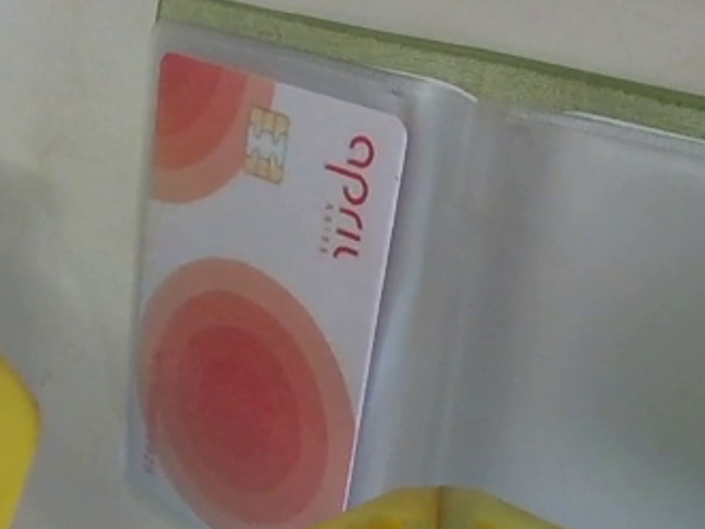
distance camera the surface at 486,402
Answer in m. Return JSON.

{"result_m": 0.123}

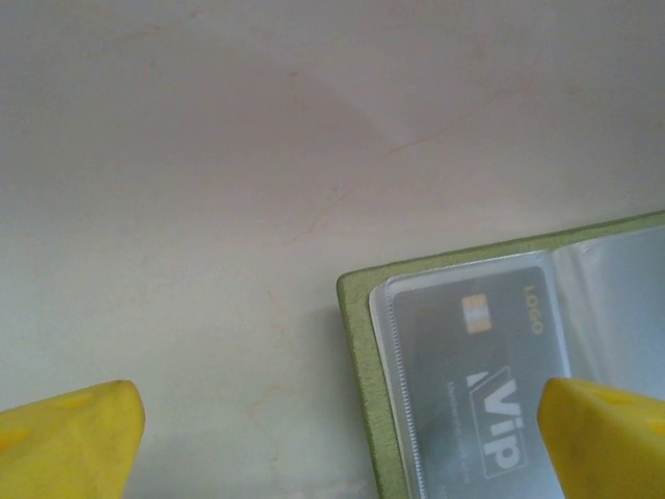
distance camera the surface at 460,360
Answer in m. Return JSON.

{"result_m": 0.126}

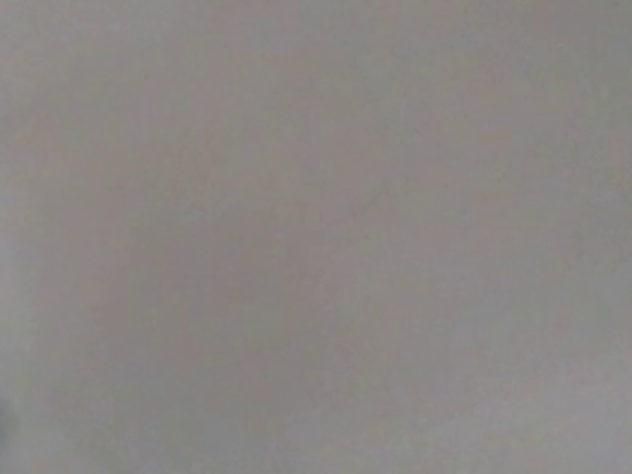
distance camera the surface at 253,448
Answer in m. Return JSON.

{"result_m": 0.261}

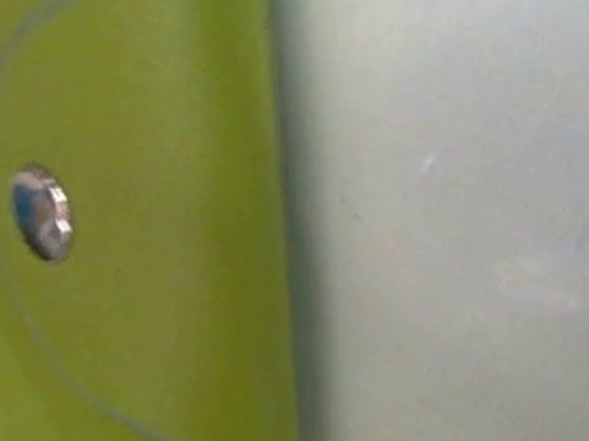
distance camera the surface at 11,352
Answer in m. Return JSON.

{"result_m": 0.101}

